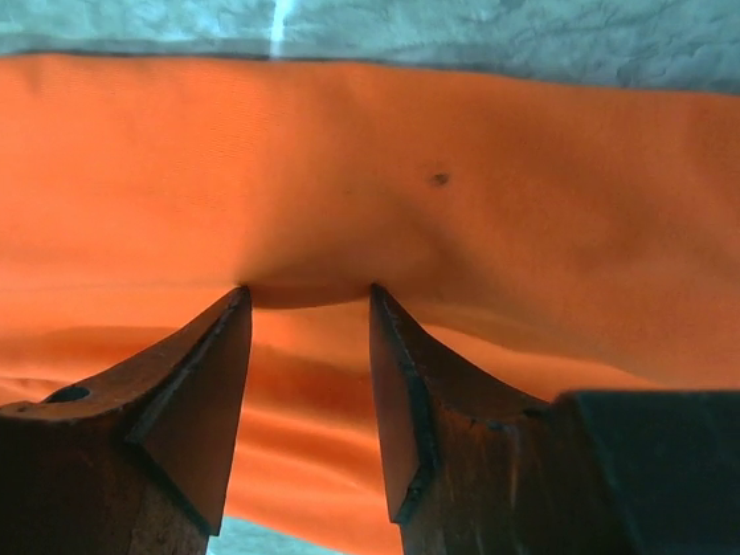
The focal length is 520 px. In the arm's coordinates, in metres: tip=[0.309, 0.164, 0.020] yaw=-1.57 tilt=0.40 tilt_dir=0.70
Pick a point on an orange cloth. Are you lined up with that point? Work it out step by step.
Orange cloth: pixel (82, 199)
Where the gripper would land: (309, 297)
Error right in the picture ≈ -0.066 m
Error up in the picture ≈ 0.025 m
Picture right, in the arm's axes = (cos(yaw), sin(yaw)) = (cos(-1.57), sin(-1.57)) = (0.001, -1.000)
Picture up, in the arm's axes = (-sin(yaw), cos(yaw)) = (1.000, 0.001)
Move = error right * picture right + error up * picture up = -0.066 * (0.001, -1.000) + 0.025 * (1.000, 0.001) = (0.025, 0.066) m
Target = tip + move = (0.309, 0.164) + (0.025, 0.066) = (0.334, 0.230) m
Distance to move = sqrt(0.025^2 + 0.066^2) = 0.071 m
Lined up (within 0.02 m)? 0.071 >= 0.02, so no
